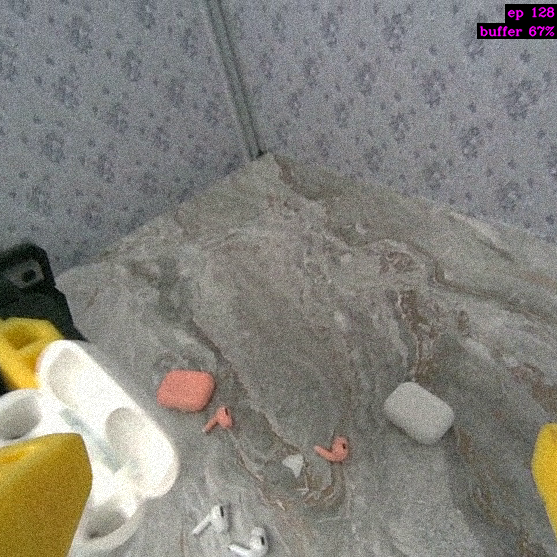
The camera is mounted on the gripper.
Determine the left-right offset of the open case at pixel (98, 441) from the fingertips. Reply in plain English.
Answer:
Looks like 64 mm left.
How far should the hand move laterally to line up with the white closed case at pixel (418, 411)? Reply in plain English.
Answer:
Around 98 mm right.
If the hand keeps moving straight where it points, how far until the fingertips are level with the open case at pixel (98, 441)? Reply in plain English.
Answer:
The open case at pixel (98, 441) is 31 mm ahead.
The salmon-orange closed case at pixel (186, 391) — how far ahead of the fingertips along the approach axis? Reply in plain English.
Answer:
Still 305 mm.
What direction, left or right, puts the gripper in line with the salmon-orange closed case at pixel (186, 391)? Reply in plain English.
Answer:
Left!
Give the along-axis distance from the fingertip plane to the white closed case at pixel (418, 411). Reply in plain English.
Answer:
The white closed case at pixel (418, 411): 244 mm.
